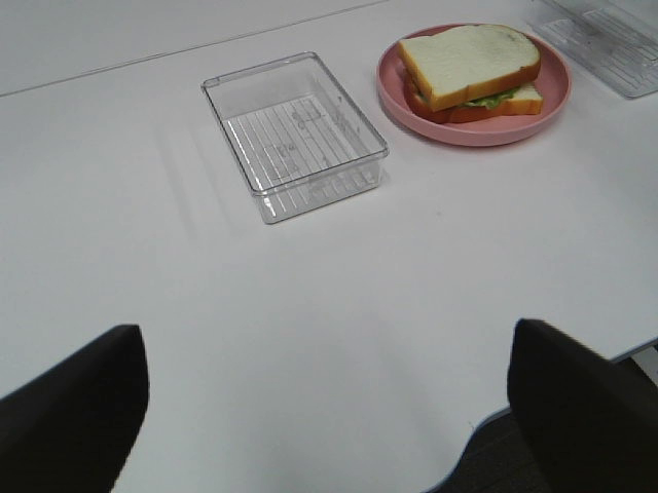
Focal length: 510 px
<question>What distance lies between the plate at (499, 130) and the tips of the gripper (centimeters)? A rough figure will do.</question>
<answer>44</answer>
